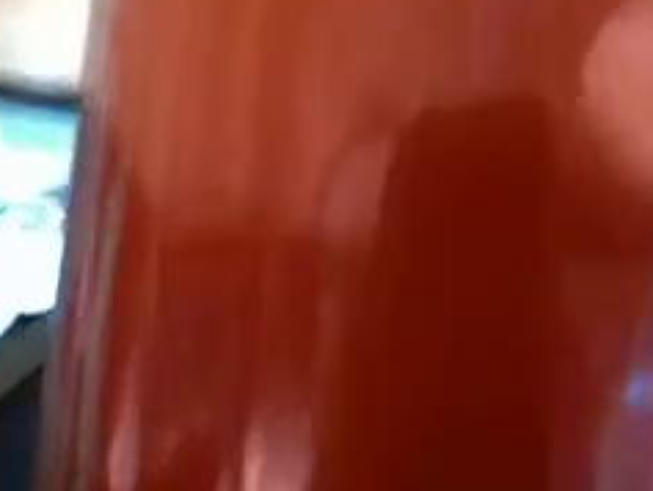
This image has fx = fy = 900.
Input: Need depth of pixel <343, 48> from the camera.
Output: 6.1cm
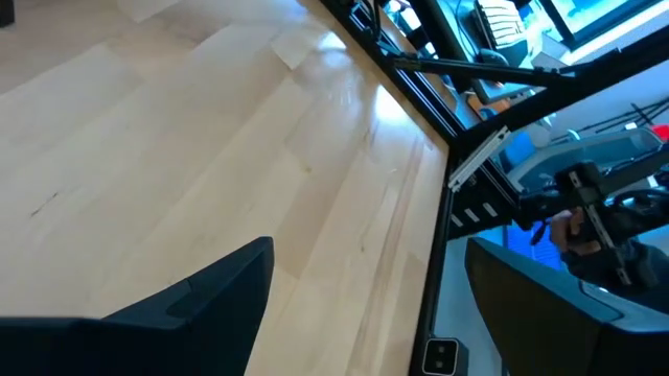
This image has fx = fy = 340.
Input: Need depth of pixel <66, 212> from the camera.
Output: 24.5cm
